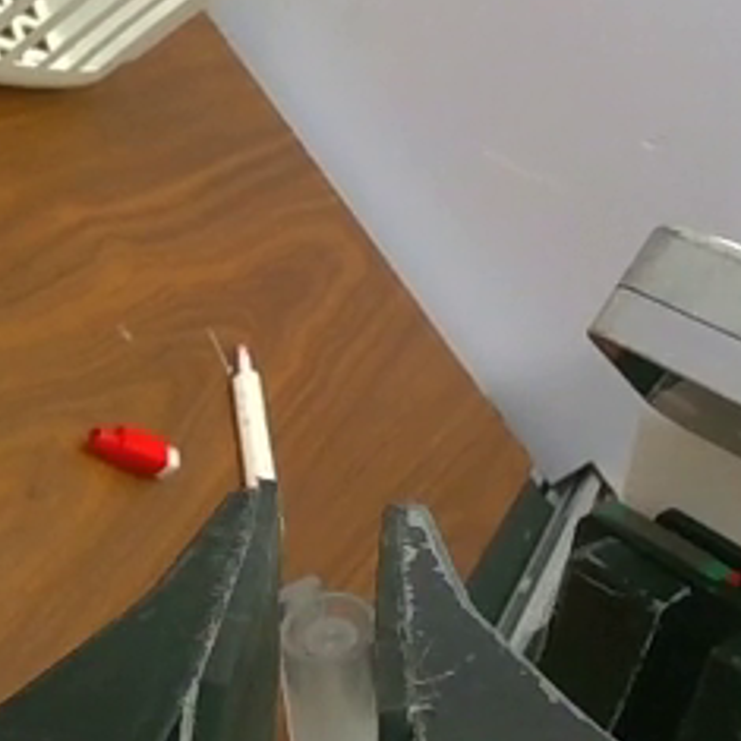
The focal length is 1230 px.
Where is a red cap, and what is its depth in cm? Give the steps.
Location: (143, 455)
Endpoints: (89, 434), (179, 464)
Apparent size = sqrt((179 - 89)**2 + (464 - 434)**2) = 95 px
Physical size ~ 3.9 cm
Depth = focal length * physical size / apparent size = 1230 * 3.9 / 95 = 50.5 cm
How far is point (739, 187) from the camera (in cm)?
76.9
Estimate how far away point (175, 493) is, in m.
0.514
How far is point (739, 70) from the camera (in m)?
0.751
